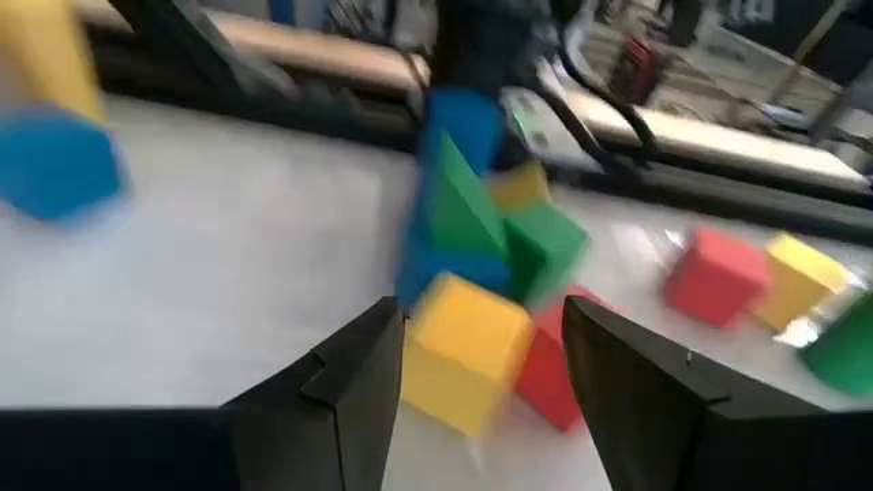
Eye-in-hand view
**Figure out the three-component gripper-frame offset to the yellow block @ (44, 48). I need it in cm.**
16.6 left, then 6.7 up, then 9.5 forward

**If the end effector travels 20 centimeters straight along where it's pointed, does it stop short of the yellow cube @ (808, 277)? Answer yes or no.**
no

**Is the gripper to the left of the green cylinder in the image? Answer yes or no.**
yes

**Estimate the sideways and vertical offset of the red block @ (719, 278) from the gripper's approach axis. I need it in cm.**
11.3 right, then 2.5 down

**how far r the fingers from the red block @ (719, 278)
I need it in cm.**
14.0

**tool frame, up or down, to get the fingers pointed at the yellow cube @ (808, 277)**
down

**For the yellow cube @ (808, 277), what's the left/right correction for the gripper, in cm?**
15.6 right

